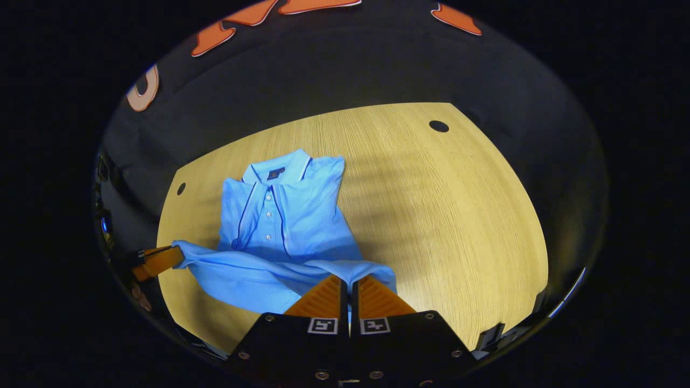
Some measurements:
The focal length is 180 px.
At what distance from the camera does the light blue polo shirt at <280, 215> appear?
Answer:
It's roughly 27.6 centimetres from the lens.
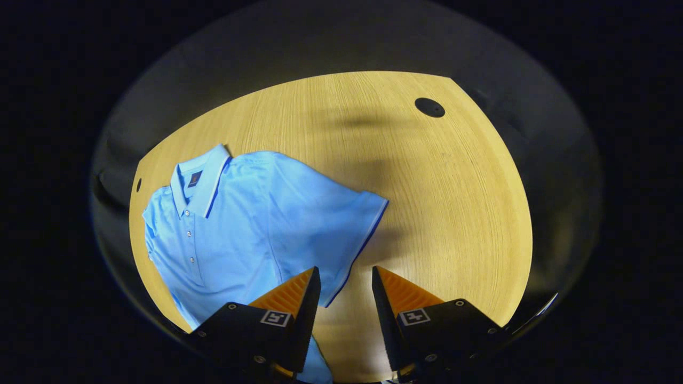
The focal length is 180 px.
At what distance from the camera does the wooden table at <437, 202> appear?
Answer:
It's roughly 16.6 centimetres from the lens.
